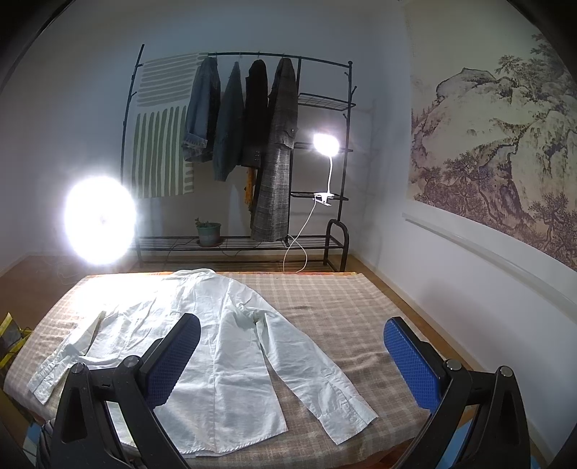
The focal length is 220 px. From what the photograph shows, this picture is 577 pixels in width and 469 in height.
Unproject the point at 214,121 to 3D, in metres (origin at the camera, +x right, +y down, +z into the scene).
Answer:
(-0.366, -0.624, 0.899)

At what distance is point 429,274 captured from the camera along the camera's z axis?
3.438 feet

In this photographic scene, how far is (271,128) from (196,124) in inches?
14.26

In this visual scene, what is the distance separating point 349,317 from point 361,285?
0.220 metres

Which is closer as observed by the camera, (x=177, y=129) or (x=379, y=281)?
(x=177, y=129)

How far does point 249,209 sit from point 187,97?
785mm

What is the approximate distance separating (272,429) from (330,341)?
0.268m

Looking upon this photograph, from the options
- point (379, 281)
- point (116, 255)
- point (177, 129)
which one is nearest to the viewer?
point (116, 255)

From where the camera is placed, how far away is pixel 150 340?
0.411 metres

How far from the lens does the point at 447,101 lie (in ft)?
2.379

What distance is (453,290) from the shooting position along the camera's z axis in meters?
0.858

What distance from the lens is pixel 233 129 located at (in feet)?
3.008

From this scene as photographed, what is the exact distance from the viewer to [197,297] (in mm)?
593

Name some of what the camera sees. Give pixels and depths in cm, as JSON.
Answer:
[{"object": "wall", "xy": [468, 288], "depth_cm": 76.0}]

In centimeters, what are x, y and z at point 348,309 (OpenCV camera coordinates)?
(17.2, 17.5, 62.8)

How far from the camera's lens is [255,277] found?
30.28 inches

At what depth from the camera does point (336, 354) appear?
452 mm

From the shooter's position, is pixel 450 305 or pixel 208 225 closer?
pixel 450 305
